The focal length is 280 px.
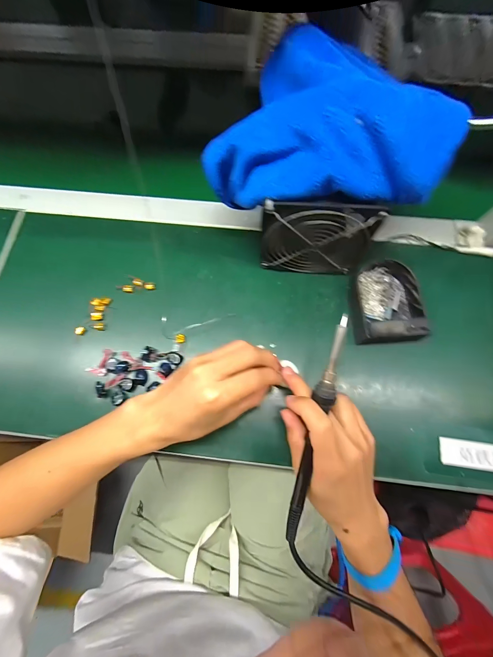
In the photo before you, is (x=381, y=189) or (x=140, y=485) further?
(x=140, y=485)

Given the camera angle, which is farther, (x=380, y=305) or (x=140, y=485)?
(x=140, y=485)

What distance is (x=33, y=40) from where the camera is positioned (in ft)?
2.420

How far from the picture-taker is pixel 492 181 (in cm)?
43.9

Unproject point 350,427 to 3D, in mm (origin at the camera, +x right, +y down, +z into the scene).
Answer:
(98, 93, 259)

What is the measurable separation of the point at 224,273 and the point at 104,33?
3.240 feet

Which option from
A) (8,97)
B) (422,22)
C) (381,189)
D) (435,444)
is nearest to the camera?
(381,189)

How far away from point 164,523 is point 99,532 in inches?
19.73

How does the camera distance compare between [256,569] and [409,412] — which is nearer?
[409,412]

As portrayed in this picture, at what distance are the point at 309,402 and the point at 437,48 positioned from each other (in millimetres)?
654

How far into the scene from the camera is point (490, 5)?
25.35 inches

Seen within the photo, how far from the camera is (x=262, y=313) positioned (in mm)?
355

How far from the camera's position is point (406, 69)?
451 millimetres

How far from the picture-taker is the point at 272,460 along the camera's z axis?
29.9 centimetres

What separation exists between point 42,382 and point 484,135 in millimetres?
798

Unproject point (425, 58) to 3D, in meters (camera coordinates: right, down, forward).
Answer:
(0.306, -0.462, 0.472)

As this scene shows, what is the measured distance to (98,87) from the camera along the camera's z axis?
841 millimetres

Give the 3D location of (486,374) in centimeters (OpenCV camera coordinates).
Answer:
(31.9, 6.2, 36.7)

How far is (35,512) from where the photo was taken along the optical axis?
26.8 centimetres

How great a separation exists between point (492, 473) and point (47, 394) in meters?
0.612

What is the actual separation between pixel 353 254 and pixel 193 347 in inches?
8.62

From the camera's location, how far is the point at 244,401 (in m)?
0.267

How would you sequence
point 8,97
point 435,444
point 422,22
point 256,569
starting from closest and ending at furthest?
point 435,444 < point 256,569 < point 422,22 < point 8,97
